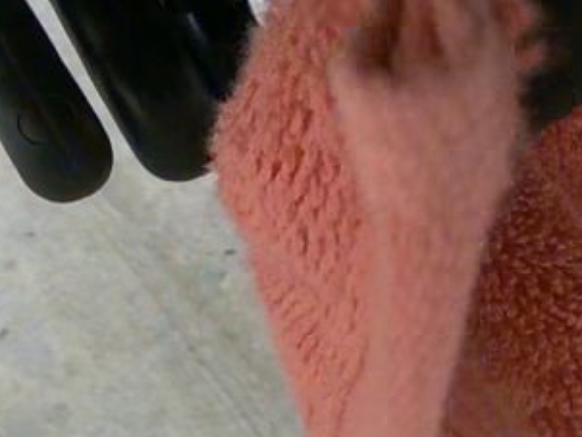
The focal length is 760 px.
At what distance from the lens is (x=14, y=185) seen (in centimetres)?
69.0

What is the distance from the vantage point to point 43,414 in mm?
649

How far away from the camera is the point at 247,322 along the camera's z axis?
72.1cm

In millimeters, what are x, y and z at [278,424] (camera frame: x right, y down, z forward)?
(-12, 189, 705)

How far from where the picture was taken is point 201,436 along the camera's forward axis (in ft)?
2.236

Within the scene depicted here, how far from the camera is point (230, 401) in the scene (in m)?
0.697

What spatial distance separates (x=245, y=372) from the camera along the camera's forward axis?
0.708 m

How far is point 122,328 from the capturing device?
686 millimetres

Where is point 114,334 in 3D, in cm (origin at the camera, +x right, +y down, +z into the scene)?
(-16.0, 10.4, 68.4)

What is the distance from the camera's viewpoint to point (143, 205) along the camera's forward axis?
722 millimetres

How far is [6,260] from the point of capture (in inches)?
26.45
